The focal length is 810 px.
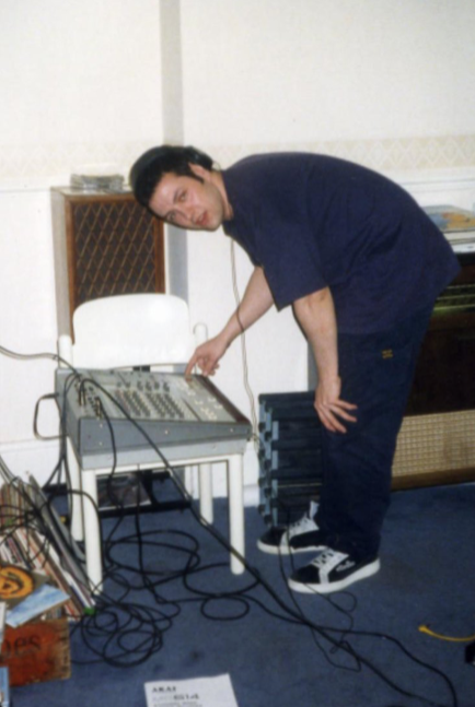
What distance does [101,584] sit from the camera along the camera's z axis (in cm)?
234

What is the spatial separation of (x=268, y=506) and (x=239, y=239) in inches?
39.9

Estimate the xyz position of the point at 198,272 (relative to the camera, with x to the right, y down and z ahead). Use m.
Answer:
(-0.13, -0.28, 2.76)

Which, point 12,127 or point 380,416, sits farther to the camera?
point 12,127

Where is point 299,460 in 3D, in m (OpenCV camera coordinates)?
(0.21, 0.36, 2.70)

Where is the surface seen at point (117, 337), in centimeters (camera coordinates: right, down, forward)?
(-37, -5, 251)

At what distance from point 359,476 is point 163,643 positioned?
713 millimetres

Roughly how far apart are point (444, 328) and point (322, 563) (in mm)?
842

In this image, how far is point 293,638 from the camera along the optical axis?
2.17 metres

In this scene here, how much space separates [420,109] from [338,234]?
986 mm

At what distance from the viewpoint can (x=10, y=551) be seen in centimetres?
234

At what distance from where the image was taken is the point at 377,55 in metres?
2.76

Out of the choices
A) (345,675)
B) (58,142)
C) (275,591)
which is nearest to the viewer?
(345,675)

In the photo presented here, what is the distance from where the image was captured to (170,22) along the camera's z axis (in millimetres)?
2695

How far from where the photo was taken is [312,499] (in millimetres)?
2729

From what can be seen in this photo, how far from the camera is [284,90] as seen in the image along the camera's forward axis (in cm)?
267

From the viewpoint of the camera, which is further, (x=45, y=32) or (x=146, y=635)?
(x=45, y=32)

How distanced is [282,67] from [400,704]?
1.92 metres

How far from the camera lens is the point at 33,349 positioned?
9.69 feet

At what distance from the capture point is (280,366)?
2.90 m

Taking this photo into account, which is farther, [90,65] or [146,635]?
[90,65]

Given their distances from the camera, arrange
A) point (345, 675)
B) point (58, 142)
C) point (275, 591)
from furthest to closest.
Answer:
point (58, 142) > point (275, 591) > point (345, 675)

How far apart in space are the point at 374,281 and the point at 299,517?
0.94 metres
